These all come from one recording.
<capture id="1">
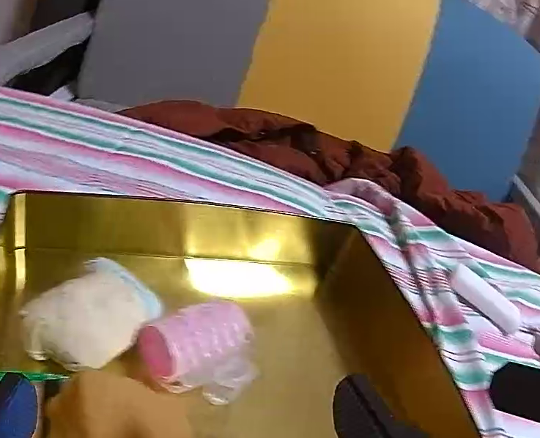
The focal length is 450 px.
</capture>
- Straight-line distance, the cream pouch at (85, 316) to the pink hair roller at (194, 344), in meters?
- 0.061 m
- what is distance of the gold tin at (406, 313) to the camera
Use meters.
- 0.305 m
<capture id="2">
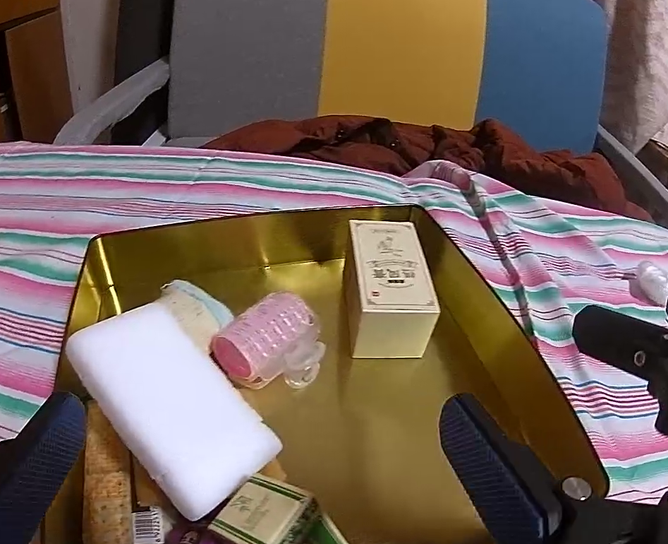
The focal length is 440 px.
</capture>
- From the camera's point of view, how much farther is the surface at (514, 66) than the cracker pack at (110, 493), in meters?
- 0.723 m
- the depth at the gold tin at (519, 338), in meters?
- 0.260 m
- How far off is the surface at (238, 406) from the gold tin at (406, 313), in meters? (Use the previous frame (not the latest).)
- 0.134 m
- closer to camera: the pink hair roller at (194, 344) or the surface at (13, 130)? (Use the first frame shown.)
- the pink hair roller at (194, 344)
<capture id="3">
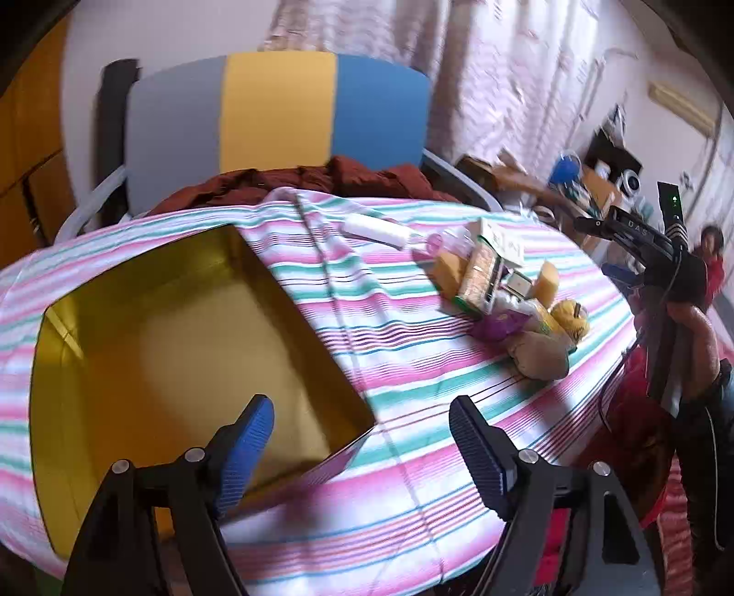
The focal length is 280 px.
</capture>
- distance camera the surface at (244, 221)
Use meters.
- 0.397 m
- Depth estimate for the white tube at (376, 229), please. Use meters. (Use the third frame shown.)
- 0.390 m
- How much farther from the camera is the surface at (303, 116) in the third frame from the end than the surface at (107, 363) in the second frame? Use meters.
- 0.840 m
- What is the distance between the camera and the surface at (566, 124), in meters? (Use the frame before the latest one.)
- 0.956 m
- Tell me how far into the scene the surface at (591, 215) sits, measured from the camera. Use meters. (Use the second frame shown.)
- 0.522 m
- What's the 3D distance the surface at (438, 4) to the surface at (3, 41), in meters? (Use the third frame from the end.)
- 1.269 m
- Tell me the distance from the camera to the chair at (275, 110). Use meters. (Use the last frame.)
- 0.691 m
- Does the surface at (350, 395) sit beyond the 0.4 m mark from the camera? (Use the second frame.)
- no
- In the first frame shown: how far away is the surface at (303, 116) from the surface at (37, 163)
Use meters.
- 0.712 m
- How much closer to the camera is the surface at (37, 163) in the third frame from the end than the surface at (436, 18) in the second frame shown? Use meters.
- 0.483 m
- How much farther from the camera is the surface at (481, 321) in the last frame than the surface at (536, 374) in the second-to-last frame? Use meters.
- 0.073 m
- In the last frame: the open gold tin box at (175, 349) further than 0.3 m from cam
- no
